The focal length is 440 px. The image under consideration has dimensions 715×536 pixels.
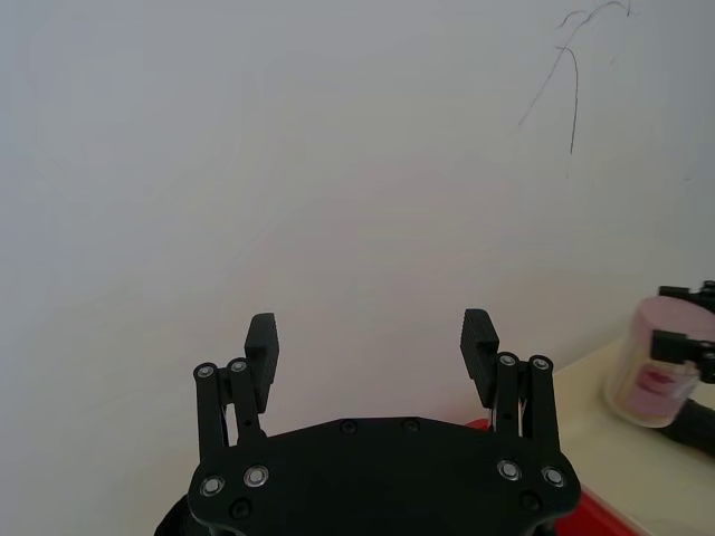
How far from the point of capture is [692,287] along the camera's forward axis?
0.627 m

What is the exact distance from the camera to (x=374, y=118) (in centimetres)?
35.1

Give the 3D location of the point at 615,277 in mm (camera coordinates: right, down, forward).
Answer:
(323, 10, 545)

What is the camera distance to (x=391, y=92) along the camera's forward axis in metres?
0.350

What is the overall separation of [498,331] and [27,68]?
0.459 metres

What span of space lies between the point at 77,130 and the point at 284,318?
0.197 meters

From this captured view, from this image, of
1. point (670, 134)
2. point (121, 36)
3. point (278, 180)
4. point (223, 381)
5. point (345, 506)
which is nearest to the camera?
point (345, 506)

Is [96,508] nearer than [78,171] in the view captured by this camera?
No

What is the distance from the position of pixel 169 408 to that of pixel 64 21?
0.269 m

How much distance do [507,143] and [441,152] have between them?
0.074 metres

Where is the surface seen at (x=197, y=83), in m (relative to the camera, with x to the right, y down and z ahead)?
(-0.106, -0.124, 0.291)

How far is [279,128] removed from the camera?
1.057 feet

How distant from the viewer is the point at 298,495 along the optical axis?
9.8cm

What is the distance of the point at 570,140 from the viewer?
44.3cm

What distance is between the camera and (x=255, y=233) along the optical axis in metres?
0.339

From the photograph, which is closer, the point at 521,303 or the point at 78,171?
the point at 78,171

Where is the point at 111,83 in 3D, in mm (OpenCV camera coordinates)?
(-153, -117, 272)

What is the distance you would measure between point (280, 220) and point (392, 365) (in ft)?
0.614

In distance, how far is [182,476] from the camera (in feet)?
1.178

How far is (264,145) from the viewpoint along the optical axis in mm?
321

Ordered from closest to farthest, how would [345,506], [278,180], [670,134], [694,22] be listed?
[345,506] → [278,180] → [694,22] → [670,134]

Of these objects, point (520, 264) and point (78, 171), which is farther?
point (520, 264)

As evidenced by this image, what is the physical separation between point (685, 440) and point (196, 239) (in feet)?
1.719
